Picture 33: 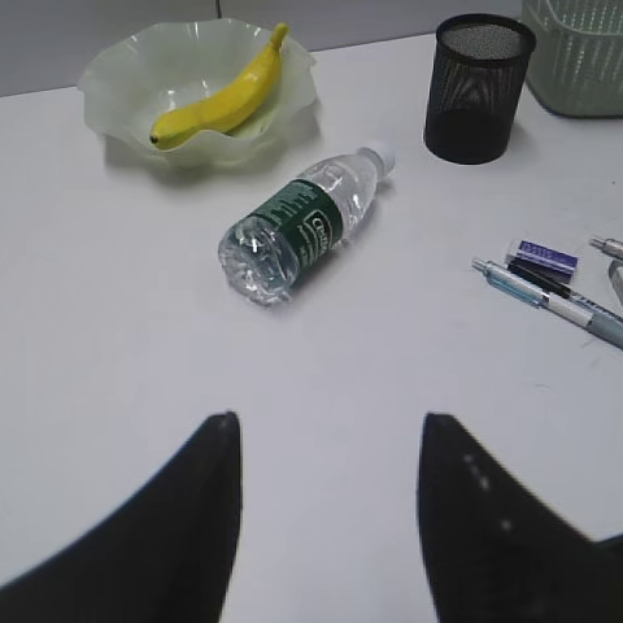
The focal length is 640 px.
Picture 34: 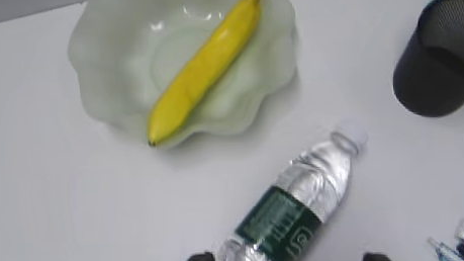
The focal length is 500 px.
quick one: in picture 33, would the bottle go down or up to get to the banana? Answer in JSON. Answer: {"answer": "up"}
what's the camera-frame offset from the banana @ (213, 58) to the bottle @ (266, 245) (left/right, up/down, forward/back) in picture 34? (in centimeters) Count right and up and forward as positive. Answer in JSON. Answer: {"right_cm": 5.2, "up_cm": -16.8, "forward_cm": -7.1}
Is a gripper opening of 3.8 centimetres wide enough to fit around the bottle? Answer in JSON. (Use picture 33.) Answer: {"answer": false}
